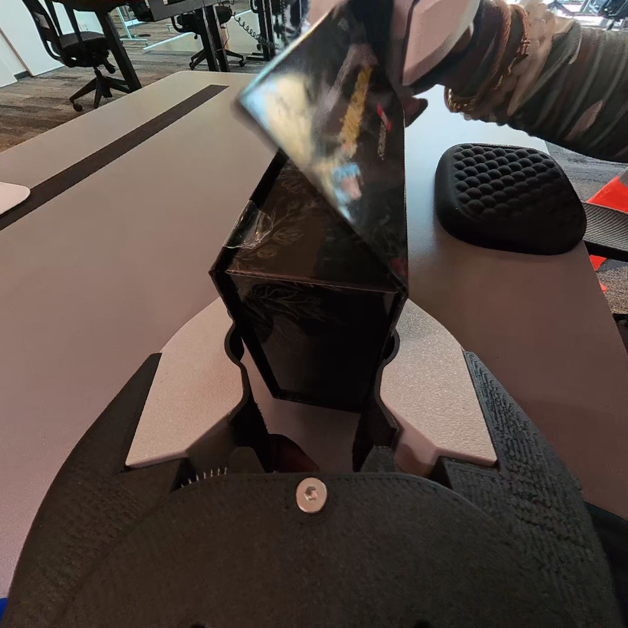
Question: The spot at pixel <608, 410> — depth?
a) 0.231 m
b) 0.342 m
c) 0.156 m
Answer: c

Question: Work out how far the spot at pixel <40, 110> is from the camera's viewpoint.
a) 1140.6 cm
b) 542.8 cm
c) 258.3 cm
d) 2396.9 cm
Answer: c

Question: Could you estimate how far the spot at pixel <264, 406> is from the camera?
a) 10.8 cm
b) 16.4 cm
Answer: b

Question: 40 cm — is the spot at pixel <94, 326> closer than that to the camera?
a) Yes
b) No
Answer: a

